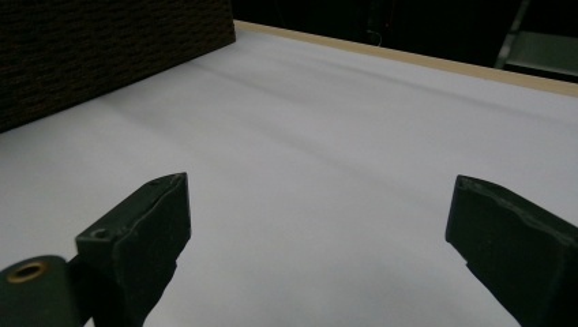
Q: Give a pixel on a white sheet, and its distance along the optical axis in m.
A: (327, 157), 0.276 m
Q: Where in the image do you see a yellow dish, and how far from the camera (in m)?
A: Can't see any yellow dish
